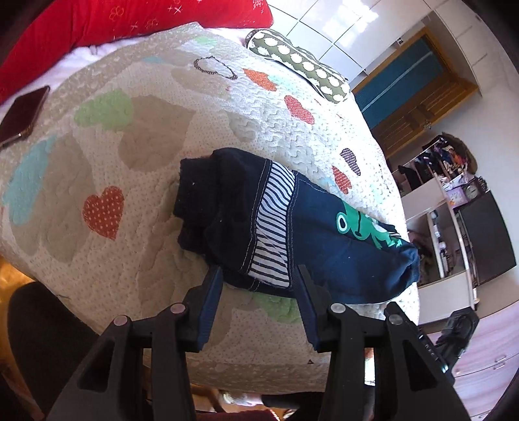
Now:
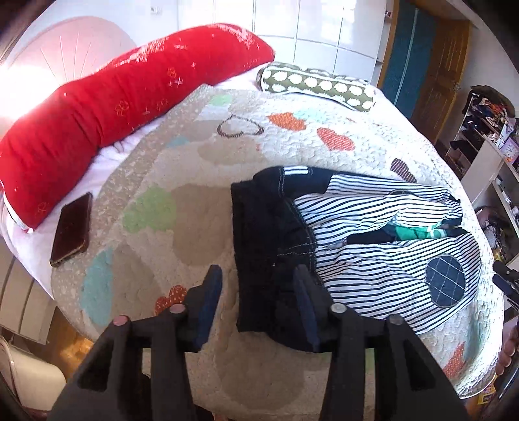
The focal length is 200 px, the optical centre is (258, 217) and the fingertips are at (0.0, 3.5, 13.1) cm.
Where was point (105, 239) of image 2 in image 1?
[51, 128]
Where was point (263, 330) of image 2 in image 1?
[195, 249]
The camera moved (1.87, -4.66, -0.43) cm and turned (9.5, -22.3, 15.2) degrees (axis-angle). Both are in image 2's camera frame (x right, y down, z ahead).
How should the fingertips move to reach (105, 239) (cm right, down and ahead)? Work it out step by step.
Same point in image 1: (51, 128)
Lens distortion: too large to triangulate
Depth ≈ 21.1 cm
Right of the camera ≈ -20.7 cm
Down from the camera ≈ 3.0 cm
From the fingertips = (right, down, depth) - fingertips = (-20.7, 3.0, 21.1) - (0.0, 3.5, 13.1) = (-20.7, -0.5, 8.0) cm
Between the fingers? no
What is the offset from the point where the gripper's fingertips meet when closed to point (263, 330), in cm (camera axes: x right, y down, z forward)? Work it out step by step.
Same point in image 1: (195, 249)
Lens distortion: too large to triangulate
Depth ≈ 16.6 cm
Right of the camera ≈ 0.5 cm
Down from the camera ≈ 10.6 cm
From the fingertips = (right, down, depth) - fingertips = (0.5, 10.6, 16.6) - (0.0, 3.5, 13.1) = (0.5, 7.1, 3.5) cm
Between the fingers? no
